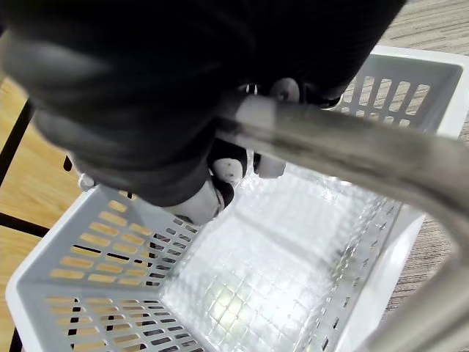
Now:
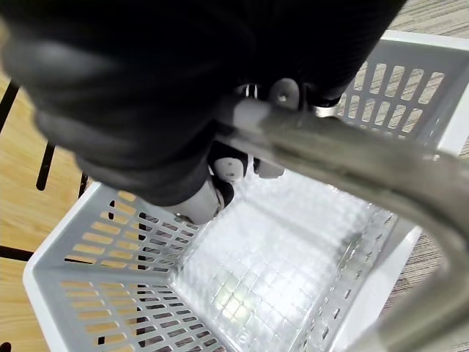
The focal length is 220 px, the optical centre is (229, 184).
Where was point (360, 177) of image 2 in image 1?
on the gripper
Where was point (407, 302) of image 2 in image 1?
on the gripper
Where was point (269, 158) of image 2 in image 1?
on the gripper
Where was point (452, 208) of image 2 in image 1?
on the gripper
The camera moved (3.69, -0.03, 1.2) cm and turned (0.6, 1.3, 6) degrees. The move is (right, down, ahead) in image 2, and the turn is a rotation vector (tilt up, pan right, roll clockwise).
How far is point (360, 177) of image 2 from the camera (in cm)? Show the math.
In image 1: it moves with the camera, so can't triangulate
Depth ≈ 4.8 cm
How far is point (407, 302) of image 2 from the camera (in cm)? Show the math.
In image 1: it moves with the camera, so can't triangulate
Depth ≈ 6.3 cm
